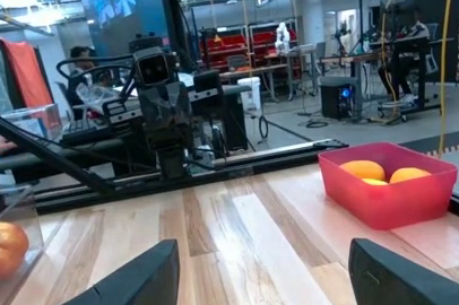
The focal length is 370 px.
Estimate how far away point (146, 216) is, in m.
0.650
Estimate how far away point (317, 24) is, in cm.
498.2
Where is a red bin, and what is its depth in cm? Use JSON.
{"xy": [408, 202], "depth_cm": 46.8}
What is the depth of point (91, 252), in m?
0.547
